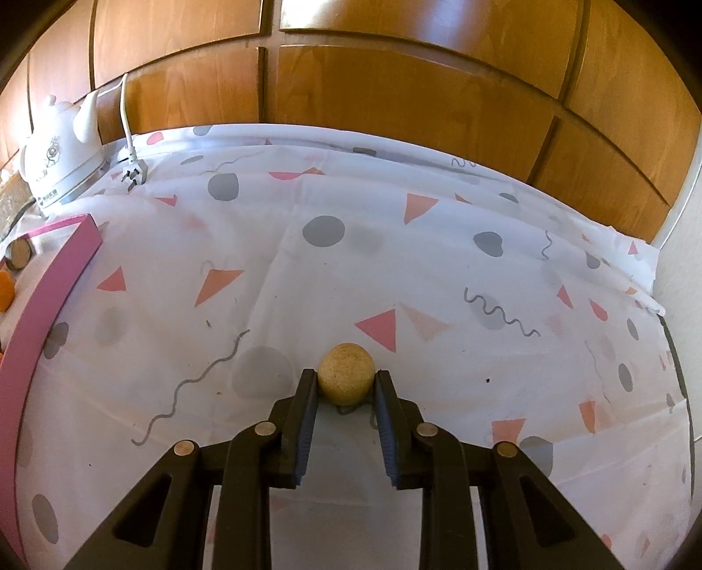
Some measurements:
Planning a pinch grasp on the small tan round fruit seen at (345, 373): how wide is it?
[1] 2.4 centimeters
[2] 4.9 centimeters
Answer: [1] 2.4 centimeters
Identify whichever of the small tan round fruit seen at (345, 373) and the patterned tablecloth seen at (439, 272) lies farther from the camera.
[1] the small tan round fruit
[2] the patterned tablecloth
Answer: [2] the patterned tablecloth
